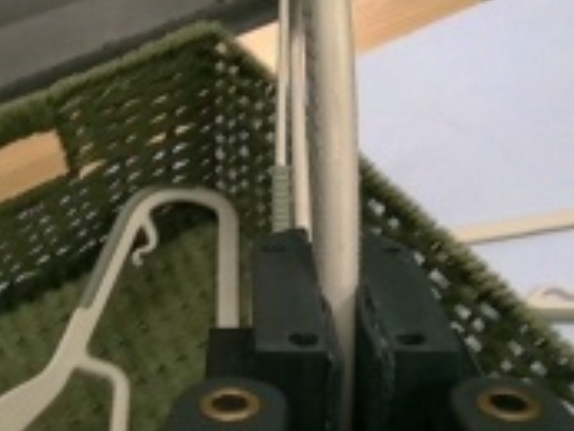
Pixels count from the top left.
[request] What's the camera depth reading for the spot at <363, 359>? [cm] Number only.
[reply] 8.7
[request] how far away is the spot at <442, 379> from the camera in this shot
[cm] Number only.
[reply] 7.9
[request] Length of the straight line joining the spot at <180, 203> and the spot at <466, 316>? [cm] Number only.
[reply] 19.4
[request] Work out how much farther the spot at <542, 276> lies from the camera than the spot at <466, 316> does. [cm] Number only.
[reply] 14.3
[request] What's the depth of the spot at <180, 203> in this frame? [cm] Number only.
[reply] 41.1
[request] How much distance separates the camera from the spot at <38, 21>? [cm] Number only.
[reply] 163.1
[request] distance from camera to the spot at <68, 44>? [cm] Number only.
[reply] 157.8
